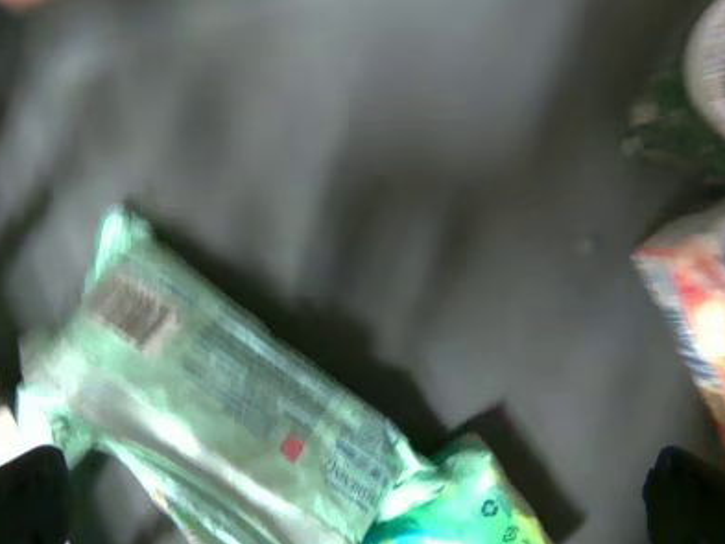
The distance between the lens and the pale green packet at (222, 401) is 15.7 centimetres.
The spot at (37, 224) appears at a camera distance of 18.0 centimetres.
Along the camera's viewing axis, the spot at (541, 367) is 19.1 centimetres out.
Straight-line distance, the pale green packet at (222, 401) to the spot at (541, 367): 10.0 centimetres.
